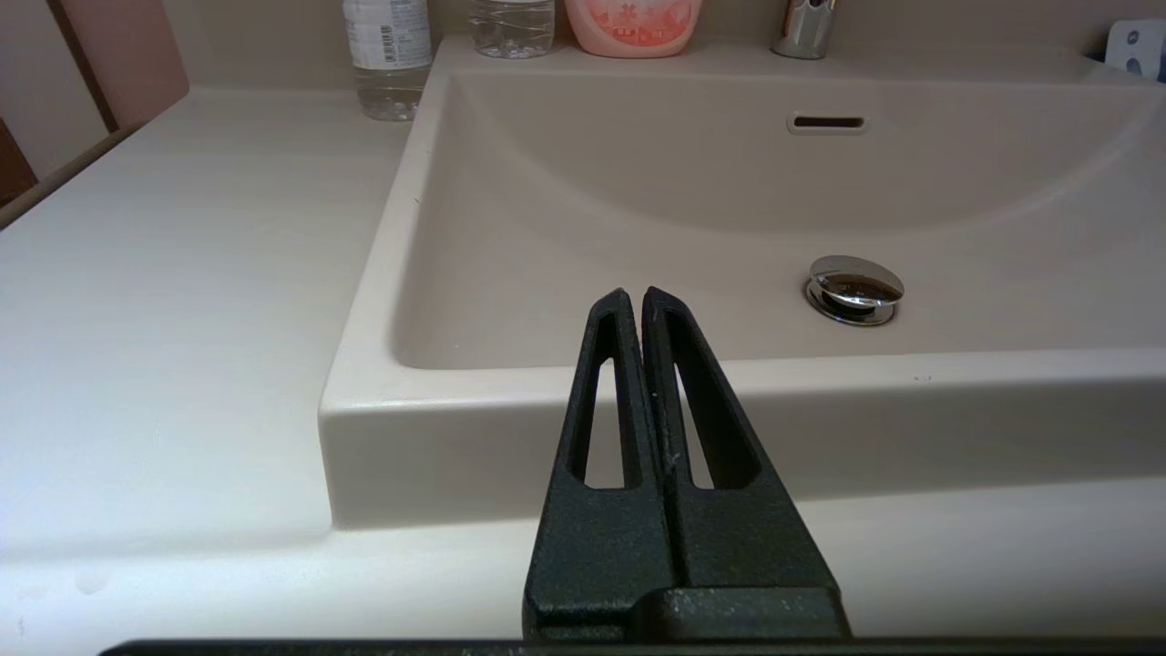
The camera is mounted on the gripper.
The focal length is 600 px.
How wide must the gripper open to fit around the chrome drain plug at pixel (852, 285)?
Probably around 5.9 cm.
